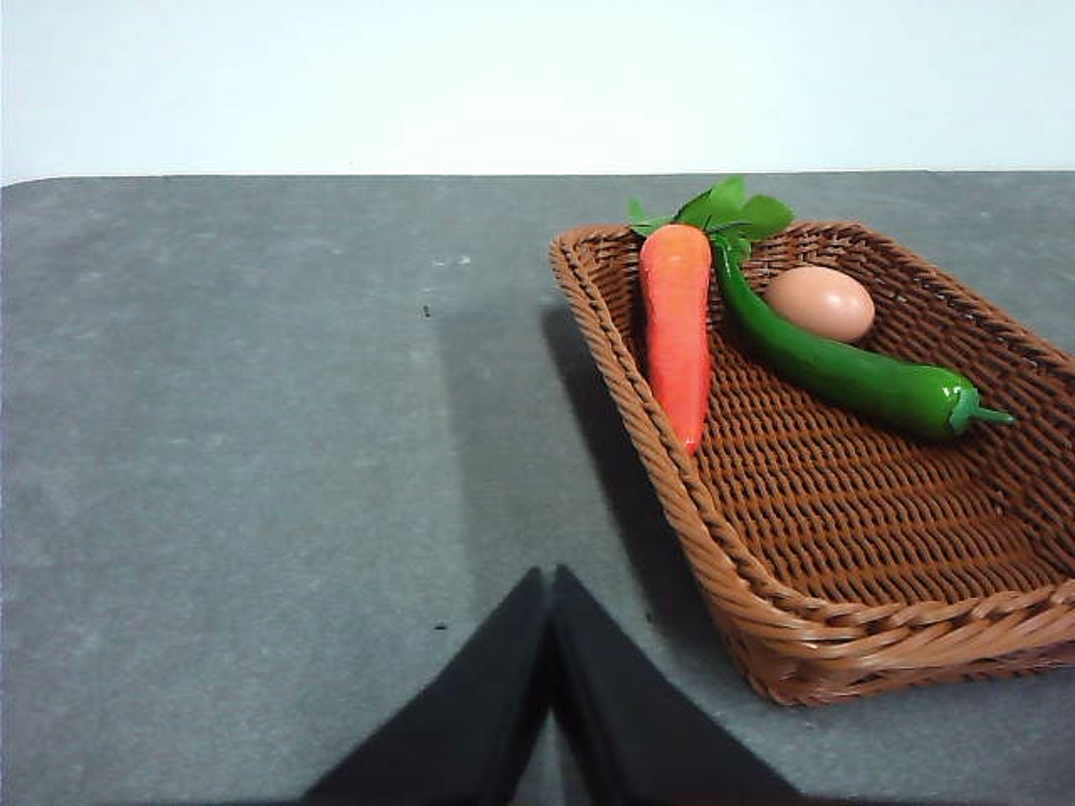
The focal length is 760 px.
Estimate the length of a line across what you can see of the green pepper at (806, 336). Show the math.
Physical size ≈ 14.7 cm
Opposite edges: (721, 286), (965, 431)
Apparent size = √((965 - 721)² + (431 - 286)²) = 284 px
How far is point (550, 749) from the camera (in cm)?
23.5
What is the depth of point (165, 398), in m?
0.389
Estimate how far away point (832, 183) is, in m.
0.754
